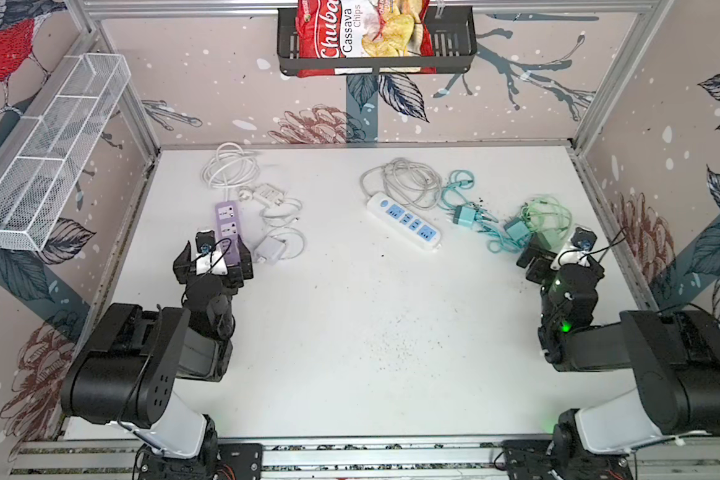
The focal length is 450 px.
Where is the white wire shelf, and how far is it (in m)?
(24, 205), 0.721 m
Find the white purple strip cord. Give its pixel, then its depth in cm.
(235, 168), 119.1 cm
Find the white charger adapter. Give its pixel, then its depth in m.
(269, 192), 1.111 m
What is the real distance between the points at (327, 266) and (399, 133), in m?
0.465
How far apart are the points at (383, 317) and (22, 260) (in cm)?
67.4
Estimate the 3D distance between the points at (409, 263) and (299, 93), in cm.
52.2
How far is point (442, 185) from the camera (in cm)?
115.1
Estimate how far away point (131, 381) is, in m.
0.453
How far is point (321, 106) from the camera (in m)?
1.214
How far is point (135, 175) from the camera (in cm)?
123.3
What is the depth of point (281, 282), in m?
0.983
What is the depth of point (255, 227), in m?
1.077
